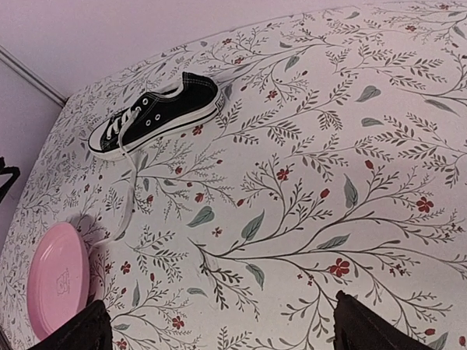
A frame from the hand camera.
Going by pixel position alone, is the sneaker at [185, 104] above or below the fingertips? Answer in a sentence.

The sneaker at [185, 104] appears above the fingertips in the 2D image.

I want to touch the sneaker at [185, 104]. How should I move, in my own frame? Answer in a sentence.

In the tool frame, the sneaker is offset from the fingertips by 1.7 inches left, 1.4 inches up and 10.9 inches forward.

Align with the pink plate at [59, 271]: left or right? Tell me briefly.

The pink plate lies to the gripper's left.

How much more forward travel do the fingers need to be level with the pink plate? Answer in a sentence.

Depth-wise, along the approach, the pink plate lies in front of the fingers by 7.9 inches.

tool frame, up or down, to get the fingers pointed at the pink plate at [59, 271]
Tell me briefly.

Go down.

